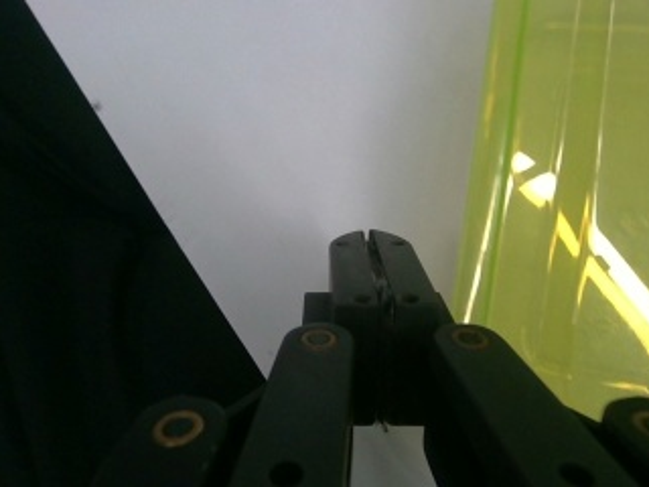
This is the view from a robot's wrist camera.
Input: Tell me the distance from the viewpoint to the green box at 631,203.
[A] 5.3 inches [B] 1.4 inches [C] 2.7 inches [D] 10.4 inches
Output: A
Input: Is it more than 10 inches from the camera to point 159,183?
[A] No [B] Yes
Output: A
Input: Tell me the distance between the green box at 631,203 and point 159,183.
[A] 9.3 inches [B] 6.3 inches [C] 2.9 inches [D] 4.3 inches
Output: B
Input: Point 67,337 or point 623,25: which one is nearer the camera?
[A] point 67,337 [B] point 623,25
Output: B
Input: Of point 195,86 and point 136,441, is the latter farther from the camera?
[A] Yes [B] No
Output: B
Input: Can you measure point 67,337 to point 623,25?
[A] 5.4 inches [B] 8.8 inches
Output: B
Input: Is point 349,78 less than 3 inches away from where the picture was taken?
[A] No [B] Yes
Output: A
